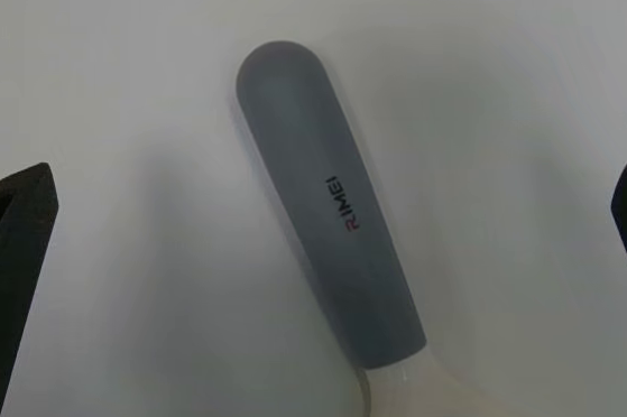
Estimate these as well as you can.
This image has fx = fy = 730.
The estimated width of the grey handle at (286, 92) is 2.7 cm.
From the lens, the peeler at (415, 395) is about 24.6 cm away.
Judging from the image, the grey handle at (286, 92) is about 10.9 cm long.
